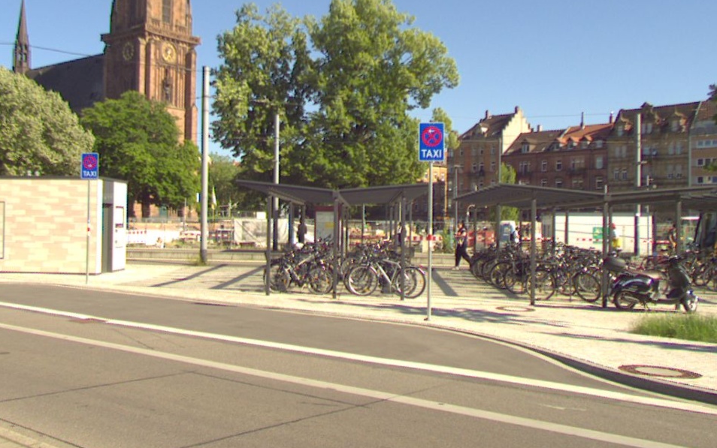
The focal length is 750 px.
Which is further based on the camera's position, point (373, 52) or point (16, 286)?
point (373, 52)

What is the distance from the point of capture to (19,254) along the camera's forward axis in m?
21.4

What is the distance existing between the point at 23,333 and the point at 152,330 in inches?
72.6

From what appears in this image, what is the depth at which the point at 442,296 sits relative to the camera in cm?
1824

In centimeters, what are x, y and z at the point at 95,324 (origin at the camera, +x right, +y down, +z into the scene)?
(-429, 161, 1192)

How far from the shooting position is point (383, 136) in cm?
6139

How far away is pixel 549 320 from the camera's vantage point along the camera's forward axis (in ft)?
47.2

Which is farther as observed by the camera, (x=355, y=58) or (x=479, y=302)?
(x=355, y=58)

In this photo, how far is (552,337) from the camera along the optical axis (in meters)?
11.1

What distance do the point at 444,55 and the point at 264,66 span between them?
1750 centimetres

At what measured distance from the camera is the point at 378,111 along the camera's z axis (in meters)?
58.9

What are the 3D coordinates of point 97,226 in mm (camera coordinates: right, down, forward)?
(-7742, 68, 21575)

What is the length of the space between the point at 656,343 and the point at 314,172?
177 feet

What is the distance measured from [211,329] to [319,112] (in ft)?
167

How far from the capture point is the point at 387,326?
11.6 meters

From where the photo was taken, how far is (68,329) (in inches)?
435

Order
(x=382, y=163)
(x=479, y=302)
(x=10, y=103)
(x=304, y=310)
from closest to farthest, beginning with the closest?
1. (x=304, y=310)
2. (x=479, y=302)
3. (x=382, y=163)
4. (x=10, y=103)

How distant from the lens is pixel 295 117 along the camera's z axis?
65.3 meters

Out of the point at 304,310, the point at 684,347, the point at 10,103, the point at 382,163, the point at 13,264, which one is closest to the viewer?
the point at 684,347

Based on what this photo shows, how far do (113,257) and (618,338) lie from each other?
16204 mm

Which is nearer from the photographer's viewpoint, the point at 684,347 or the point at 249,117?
the point at 684,347

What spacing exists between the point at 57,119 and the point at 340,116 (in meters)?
31.9

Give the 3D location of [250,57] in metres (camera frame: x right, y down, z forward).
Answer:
(-10.06, -15.04, 68.37)
